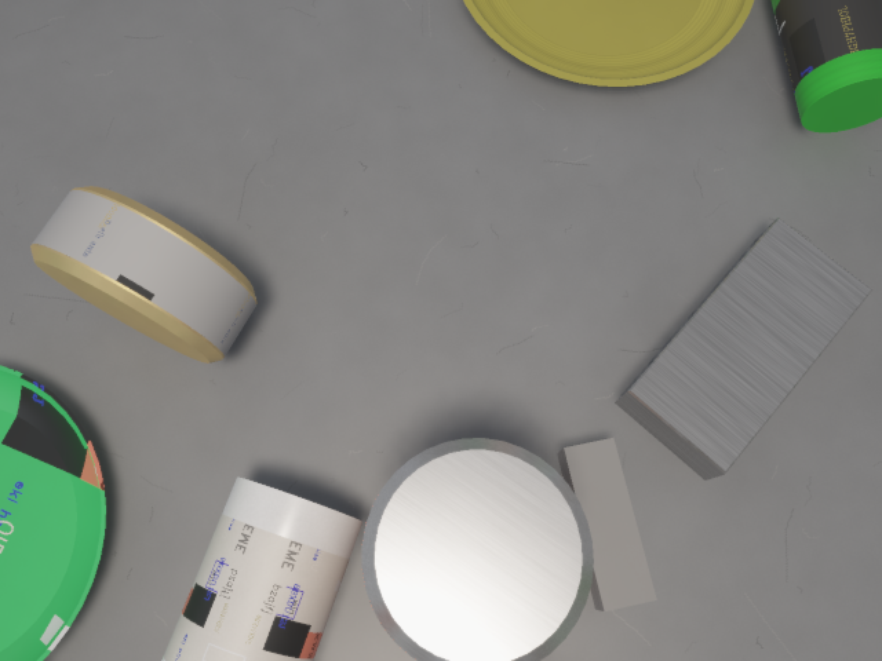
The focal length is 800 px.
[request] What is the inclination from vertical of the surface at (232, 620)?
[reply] 84 deg
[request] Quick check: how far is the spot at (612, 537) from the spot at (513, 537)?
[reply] 0.116 m
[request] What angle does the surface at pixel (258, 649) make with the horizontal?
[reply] 21 deg
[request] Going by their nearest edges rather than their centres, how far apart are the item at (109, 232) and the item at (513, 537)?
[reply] 0.092 m
